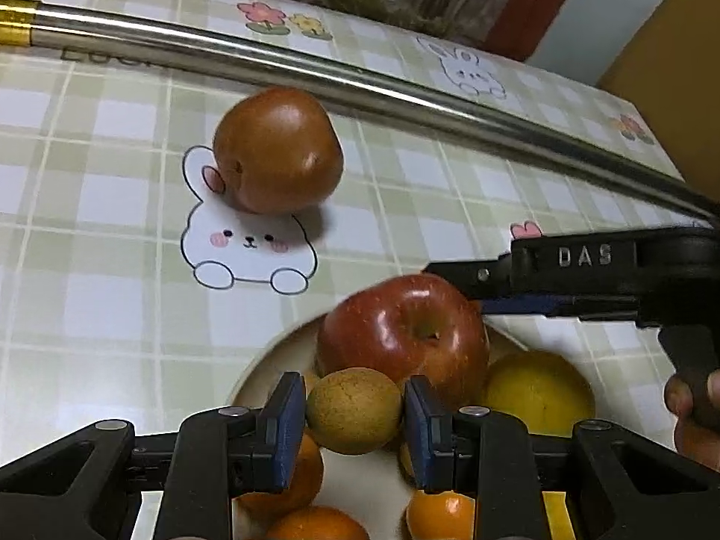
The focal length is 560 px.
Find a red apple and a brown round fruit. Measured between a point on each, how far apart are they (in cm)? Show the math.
Red apple: at (405, 327), depth ≈ 21.3 cm
Brown round fruit: at (277, 148), depth ≈ 26.2 cm
Gap in the image plane ≈ 9.6 cm
Depth gap = 26.2 - 21.3 = 4.9 cm
Straight-line distance = √(gap in the image plane² + depth gap²) = √(9.6² + 4.9²) = 10.8 cm
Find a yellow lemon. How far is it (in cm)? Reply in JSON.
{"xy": [538, 388], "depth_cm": 22.9}
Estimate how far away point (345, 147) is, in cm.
36.3
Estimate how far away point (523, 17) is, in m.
0.760
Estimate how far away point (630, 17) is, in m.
1.116
